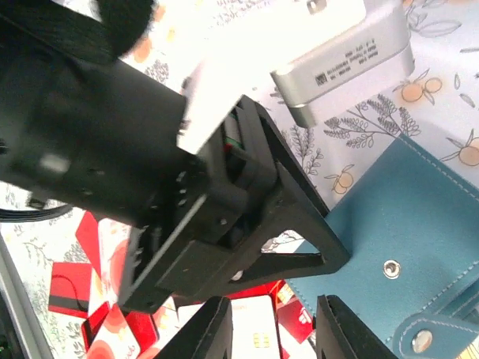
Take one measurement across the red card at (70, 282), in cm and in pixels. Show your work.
Physical span ≈ 5.3 cm
Opposite edges: (67, 314), (72, 263)
Span in pixels = sqrt((72 - 67)^2 + (314 - 263)^2) = 51 px
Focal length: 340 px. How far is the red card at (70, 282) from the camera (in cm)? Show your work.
Depth = focal length * physical span / span in pixels = 340 * 5.3 / 51 = 35.3 cm
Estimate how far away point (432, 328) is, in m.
0.128
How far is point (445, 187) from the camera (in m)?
0.154
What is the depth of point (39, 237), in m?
0.415
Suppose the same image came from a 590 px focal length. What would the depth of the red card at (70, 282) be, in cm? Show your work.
Depth = focal length * physical span / span in pixels = 590 * 5.3 / 51 = 61.3 cm
